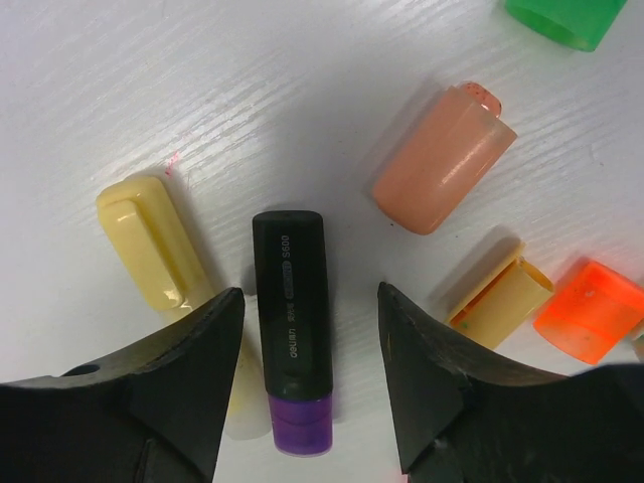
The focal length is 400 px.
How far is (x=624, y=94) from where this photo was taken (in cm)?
11.5

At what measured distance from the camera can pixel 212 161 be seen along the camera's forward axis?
132 mm

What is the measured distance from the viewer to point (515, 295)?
0.124 m

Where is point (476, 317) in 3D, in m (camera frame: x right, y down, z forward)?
(0.051, 0.024, 0.132)

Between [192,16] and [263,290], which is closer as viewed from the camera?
[192,16]

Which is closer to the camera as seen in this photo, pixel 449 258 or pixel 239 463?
pixel 449 258

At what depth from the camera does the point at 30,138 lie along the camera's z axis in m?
0.133

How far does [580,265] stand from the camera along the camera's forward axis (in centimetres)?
13.8

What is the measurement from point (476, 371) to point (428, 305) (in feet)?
0.257

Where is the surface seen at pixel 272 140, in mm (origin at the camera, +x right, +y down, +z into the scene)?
(-17, -34, 128)

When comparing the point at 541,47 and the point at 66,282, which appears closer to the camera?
the point at 541,47

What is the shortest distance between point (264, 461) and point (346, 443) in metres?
0.043

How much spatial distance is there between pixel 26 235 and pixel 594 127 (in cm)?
20.0

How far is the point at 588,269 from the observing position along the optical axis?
5.22 inches

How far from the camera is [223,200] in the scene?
0.138m

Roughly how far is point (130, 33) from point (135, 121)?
0.026 m

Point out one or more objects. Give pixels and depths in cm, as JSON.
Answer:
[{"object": "purple pen cap", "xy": [302, 425], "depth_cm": 15.9}, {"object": "black highlighter", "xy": [291, 302], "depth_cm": 13.8}, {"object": "pale yellow capped highlighter", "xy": [151, 252], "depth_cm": 13.0}]

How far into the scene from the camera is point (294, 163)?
131mm
